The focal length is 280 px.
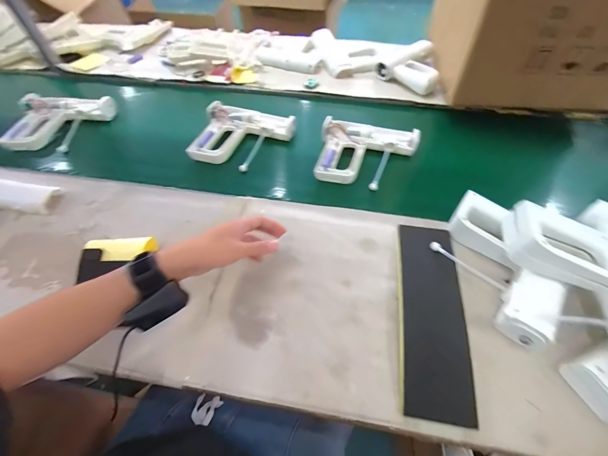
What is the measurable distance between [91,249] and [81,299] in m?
0.166

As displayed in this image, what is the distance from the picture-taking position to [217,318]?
0.435 metres

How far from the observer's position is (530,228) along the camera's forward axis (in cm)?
38.2

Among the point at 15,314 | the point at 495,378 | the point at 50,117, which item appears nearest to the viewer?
the point at 15,314

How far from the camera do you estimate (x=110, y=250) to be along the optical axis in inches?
18.11

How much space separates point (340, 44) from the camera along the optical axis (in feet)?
2.913

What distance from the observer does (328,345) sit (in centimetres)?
42.2

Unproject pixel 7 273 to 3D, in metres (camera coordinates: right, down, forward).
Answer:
(-0.521, 0.080, 0.490)

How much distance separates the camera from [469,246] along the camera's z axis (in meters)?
0.501

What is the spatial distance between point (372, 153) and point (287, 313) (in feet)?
1.419

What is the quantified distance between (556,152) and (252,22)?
49.72 inches

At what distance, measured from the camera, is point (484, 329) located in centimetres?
42.3

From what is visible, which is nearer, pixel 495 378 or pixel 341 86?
pixel 495 378

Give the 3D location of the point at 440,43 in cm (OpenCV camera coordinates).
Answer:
(41.0, -55.5, 84.1)

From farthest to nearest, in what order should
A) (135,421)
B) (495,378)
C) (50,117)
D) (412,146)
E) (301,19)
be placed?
(301,19) → (50,117) → (412,146) → (135,421) → (495,378)

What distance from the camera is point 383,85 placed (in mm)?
836

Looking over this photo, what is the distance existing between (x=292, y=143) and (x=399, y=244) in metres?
0.373

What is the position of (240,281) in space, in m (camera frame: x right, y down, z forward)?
(-0.105, 0.090, 0.465)

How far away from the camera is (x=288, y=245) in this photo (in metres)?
0.503

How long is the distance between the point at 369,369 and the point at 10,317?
441 mm

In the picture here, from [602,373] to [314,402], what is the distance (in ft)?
1.159

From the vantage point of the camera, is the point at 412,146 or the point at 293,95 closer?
the point at 412,146

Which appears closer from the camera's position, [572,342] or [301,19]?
[572,342]
